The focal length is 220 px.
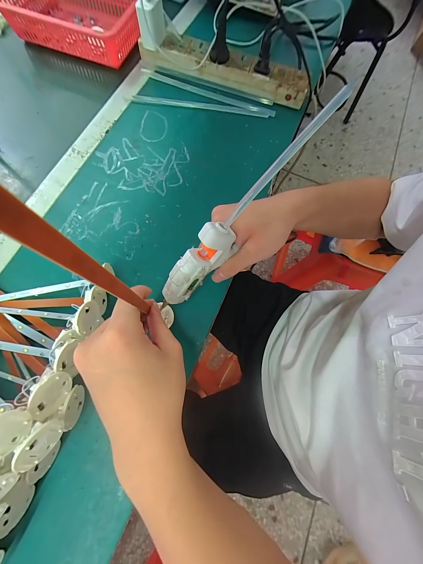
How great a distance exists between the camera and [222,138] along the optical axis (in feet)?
1.275

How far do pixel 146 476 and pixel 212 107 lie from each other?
1.735ft

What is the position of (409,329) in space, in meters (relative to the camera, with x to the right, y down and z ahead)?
(0.188, 0.045, 0.205)

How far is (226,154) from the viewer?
0.381 m

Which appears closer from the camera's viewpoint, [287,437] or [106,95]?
[287,437]

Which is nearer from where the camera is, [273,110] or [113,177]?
[113,177]

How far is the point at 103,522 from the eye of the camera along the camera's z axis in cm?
23.6

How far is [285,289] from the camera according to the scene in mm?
481

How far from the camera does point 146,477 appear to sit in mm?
146

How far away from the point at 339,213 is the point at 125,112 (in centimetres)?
40.7

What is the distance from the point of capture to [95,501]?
24.2 centimetres

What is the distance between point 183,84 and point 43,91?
27.9 centimetres

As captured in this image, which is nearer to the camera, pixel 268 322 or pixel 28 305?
pixel 28 305

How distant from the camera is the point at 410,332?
204 mm

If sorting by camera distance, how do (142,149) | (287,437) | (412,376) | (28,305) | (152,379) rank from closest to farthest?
(152,379) → (412,376) → (28,305) → (287,437) → (142,149)

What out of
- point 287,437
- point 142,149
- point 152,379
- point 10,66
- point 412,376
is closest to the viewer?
point 152,379

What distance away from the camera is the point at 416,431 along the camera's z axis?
0.172 m

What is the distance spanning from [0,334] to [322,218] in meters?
0.419

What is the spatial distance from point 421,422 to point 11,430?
0.318m

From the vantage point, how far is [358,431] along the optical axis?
24.0 centimetres

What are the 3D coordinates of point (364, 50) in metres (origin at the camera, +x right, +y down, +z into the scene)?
(1.171, -1.767, 1.650)

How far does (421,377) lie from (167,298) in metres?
0.250

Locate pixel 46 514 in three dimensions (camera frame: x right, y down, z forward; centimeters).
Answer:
(-18.1, 25.6, 23.8)
